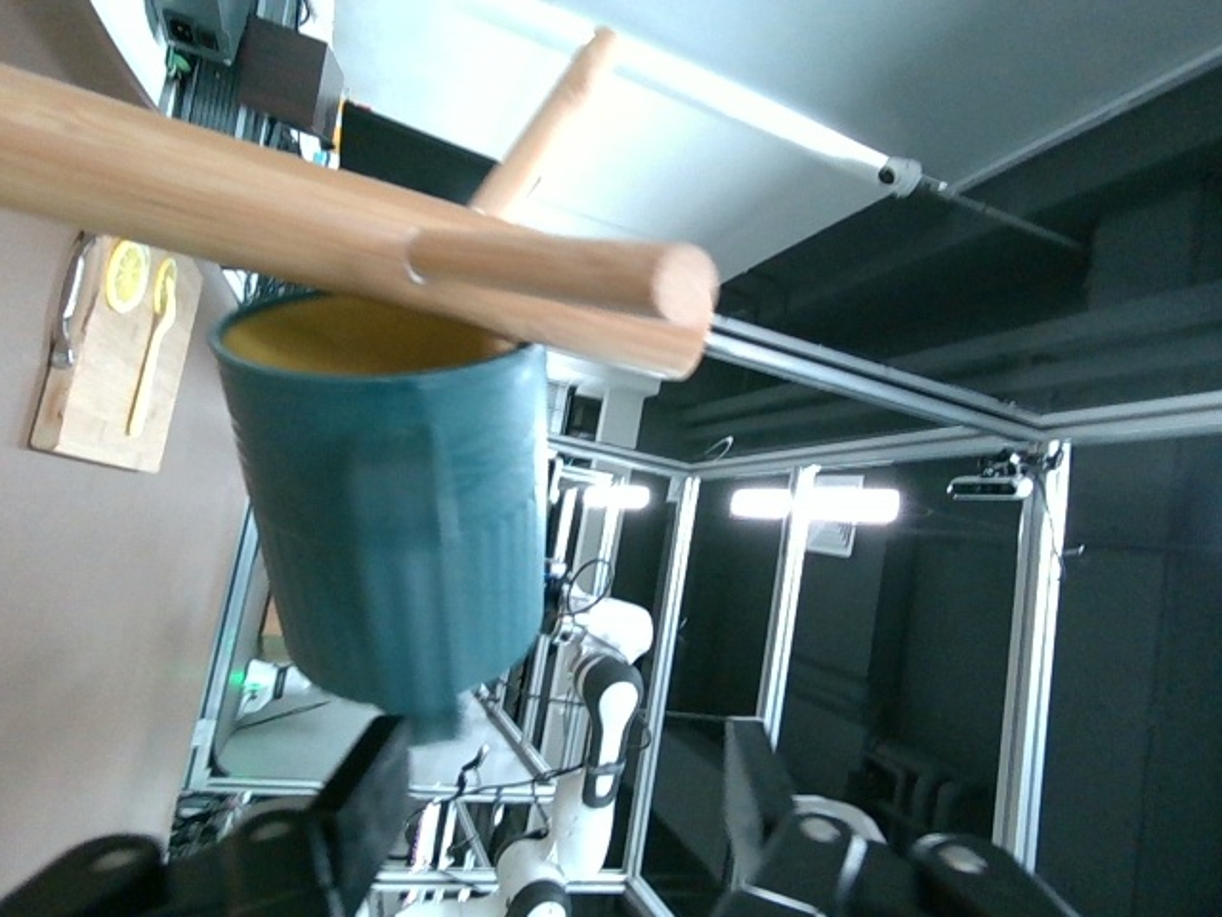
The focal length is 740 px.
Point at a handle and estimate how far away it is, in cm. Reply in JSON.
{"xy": [100, 163], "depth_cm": 12.9}
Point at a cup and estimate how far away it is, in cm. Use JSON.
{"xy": [388, 421], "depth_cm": 14.1}
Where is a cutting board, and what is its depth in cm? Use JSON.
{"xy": [83, 419], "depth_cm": 58.8}
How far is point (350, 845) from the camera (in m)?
0.121
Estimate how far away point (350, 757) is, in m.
0.135
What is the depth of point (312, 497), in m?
0.144
